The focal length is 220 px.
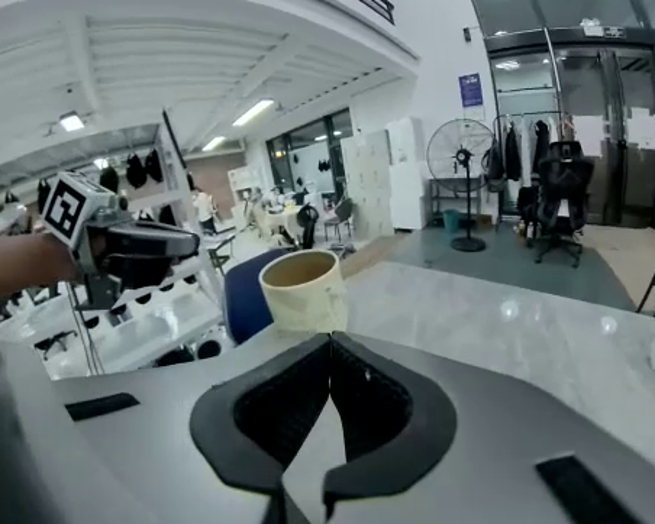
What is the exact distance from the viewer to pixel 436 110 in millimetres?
2548

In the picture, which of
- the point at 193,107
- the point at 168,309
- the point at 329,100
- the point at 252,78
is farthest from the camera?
the point at 329,100

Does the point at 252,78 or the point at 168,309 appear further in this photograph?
the point at 252,78

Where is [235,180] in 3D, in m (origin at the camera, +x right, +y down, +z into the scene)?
(-2.307, -1.987, 4.971)

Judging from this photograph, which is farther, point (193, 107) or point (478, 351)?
point (193, 107)

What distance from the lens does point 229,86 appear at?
2414 millimetres

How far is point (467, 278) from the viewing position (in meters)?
0.61

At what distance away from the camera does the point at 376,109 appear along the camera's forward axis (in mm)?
3154

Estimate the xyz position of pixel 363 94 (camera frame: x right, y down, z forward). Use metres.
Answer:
(0.629, -2.939, 3.175)

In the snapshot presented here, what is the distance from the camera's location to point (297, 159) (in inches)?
203.86

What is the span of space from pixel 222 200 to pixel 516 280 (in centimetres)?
623.4

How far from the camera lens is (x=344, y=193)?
193.16 inches

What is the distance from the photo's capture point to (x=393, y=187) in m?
3.15

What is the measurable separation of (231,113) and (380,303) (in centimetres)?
431.4

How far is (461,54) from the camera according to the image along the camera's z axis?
1907 millimetres

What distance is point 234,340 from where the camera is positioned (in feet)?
2.45

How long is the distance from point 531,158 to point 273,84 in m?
3.84

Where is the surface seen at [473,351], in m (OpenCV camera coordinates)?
(0.297, 0.193, 0.397)

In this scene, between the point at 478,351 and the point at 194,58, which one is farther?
the point at 194,58

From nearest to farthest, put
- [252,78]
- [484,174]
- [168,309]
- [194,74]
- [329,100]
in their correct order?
1. [168,309]
2. [194,74]
3. [252,78]
4. [484,174]
5. [329,100]

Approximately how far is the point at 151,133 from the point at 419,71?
3.53 metres

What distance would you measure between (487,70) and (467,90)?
409 millimetres

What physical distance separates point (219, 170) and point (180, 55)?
395.6cm
